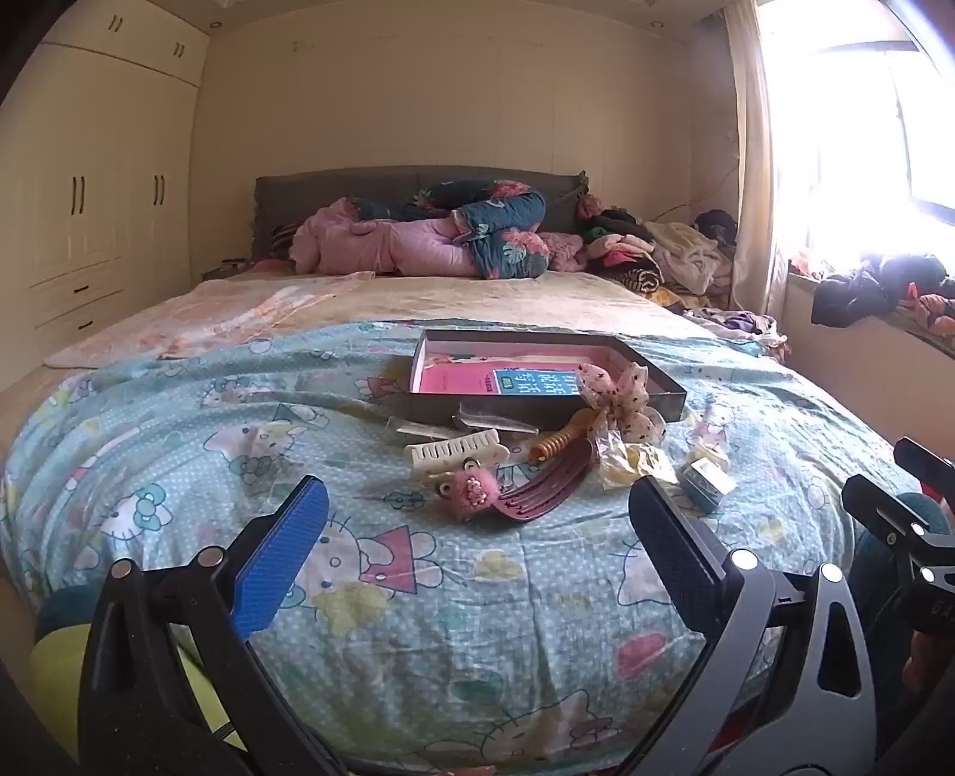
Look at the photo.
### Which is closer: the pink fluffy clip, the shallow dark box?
the pink fluffy clip

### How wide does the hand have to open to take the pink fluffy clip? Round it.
approximately 3 cm

